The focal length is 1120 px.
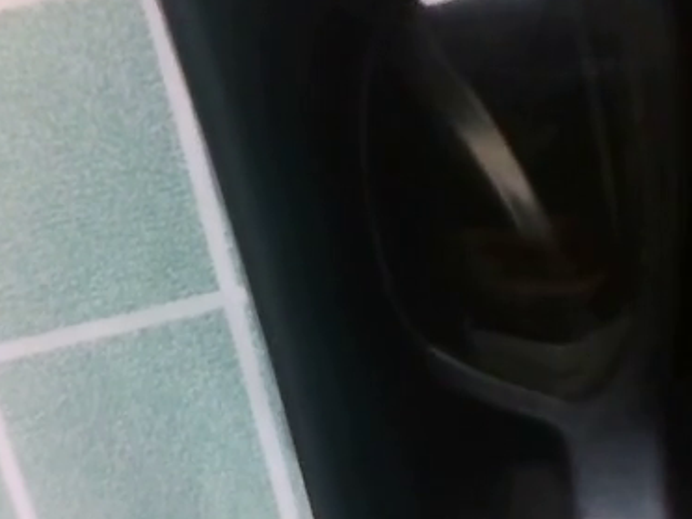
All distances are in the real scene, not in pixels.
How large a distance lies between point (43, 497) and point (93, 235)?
0.146ft

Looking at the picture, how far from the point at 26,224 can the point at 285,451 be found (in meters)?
0.05

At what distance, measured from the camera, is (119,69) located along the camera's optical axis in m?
0.17

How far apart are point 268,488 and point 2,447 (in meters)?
0.04

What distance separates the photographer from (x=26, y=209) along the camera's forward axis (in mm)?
175

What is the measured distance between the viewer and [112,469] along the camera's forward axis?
0.598 feet

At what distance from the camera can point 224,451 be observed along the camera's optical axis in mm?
181

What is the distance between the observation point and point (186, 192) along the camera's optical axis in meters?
0.17

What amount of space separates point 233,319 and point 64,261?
1.08 inches

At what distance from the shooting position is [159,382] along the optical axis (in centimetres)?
18.0

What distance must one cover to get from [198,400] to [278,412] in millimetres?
13

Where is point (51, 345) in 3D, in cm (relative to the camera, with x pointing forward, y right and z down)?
(17.9, -4.6, 1.4)

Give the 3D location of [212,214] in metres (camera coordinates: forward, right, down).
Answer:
(0.175, -0.020, -0.007)

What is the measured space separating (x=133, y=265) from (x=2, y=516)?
0.157ft

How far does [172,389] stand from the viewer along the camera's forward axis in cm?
18.0

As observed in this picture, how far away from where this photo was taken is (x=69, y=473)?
182 millimetres

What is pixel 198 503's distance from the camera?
7.20 inches

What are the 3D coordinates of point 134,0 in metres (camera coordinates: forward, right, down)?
(0.169, -0.031, -0.037)
